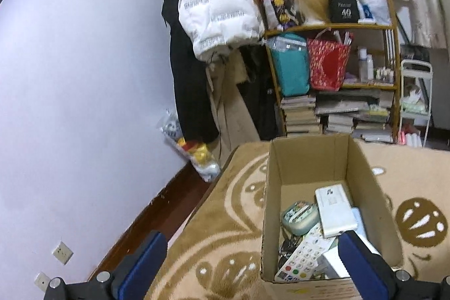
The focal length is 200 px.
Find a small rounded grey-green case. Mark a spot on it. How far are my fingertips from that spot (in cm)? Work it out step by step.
Where the fingertips would meet: at (252, 226), depth ≈ 13.1 cm
Small rounded grey-green case: at (297, 217), depth ≈ 29.8 cm
Ahead = object depth − fingertip depth = 29.8 − 13.1 = 16.7 cm
Right of the fingertips ≈ 6.8 cm
Down from the fingertips ≈ 3.1 cm
Distance = √(ahead² + right² + down²) = √(16.7² + 6.8² + 3.1²) = 18.3 cm
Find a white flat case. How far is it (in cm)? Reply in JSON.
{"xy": [335, 210], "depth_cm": 28.9}
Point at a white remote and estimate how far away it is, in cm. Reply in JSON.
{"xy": [305, 255], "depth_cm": 25.4}
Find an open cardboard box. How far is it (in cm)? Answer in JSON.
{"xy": [378, 196], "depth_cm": 22.0}
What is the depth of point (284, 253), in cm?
28.2
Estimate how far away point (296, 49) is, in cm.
83.7
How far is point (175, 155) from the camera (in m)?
1.24
